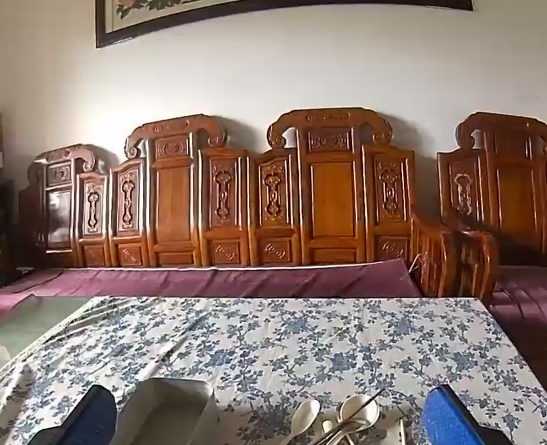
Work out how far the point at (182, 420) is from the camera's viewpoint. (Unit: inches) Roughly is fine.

20 in

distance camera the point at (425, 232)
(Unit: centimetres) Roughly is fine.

119 cm

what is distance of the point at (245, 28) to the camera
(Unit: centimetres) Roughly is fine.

159 cm

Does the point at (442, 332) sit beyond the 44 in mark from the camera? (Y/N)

N

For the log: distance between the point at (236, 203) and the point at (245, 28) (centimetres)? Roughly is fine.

82 cm

